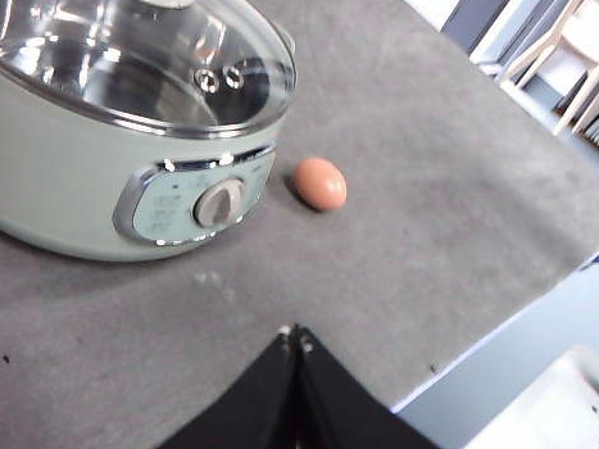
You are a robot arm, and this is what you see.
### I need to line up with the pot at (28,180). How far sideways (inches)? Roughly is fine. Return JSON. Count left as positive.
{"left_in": 6}

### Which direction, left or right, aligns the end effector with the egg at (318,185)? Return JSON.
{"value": "right"}

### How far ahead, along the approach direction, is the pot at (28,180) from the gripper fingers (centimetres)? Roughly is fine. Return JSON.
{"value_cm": 22}

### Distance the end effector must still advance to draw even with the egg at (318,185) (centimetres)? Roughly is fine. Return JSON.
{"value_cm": 41}

